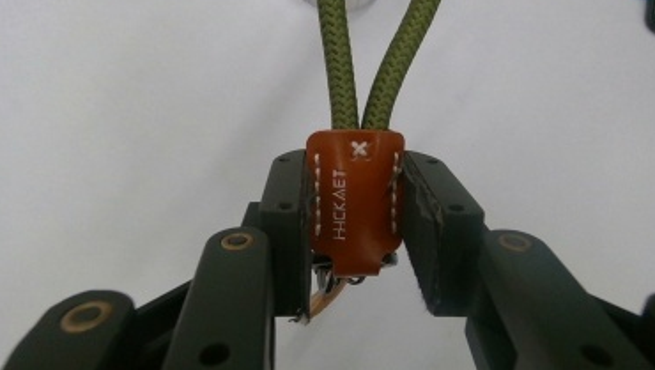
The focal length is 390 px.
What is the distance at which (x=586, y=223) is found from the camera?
0.738 feet

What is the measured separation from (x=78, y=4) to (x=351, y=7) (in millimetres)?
160

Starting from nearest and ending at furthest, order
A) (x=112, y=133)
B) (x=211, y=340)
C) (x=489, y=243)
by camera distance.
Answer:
(x=211, y=340) → (x=489, y=243) → (x=112, y=133)

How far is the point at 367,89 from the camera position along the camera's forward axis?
0.227m

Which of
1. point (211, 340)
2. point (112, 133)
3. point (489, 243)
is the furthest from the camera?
point (112, 133)

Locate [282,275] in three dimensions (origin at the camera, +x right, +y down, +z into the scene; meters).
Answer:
(-0.010, 0.019, 0.082)

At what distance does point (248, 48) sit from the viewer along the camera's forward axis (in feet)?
0.745

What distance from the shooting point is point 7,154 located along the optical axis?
21.5cm

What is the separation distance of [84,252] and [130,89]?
0.095 m

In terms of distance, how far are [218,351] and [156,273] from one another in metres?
0.178

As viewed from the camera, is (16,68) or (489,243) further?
(16,68)

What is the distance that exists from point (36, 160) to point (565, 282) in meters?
0.255

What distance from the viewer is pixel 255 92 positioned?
0.736 ft

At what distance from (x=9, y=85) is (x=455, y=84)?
0.258m

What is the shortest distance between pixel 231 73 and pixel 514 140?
0.565ft

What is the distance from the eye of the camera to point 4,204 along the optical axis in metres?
0.211

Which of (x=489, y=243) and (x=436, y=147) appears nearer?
(x=489, y=243)

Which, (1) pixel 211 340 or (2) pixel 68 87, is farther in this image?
(2) pixel 68 87

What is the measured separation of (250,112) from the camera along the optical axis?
22.3 cm

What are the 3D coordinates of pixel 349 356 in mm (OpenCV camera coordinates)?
(12, 95, 211)

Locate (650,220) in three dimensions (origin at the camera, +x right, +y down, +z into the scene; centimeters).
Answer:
(19.5, 2.1, 22.7)

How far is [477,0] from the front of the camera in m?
0.236

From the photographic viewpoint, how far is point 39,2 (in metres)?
0.225
